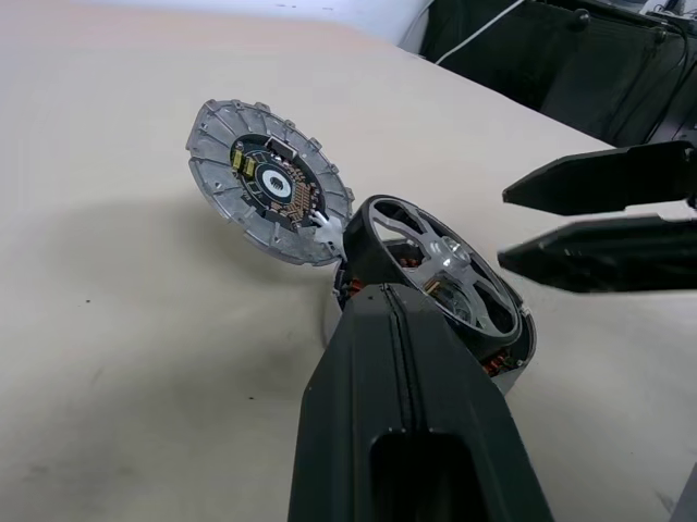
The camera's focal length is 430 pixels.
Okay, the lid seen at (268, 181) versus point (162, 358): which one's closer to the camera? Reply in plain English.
Looks like point (162, 358).
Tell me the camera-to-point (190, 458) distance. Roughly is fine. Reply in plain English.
About 5 inches.
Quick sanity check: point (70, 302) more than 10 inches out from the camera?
No
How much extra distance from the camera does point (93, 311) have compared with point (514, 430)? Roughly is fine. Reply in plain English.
By about 5 inches.
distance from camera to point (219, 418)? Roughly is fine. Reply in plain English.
The depth is 6 inches.
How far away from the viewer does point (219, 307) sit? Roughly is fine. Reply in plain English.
Maybe 8 inches.
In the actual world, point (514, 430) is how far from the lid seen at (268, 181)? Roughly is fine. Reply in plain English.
I'd say 6 inches.
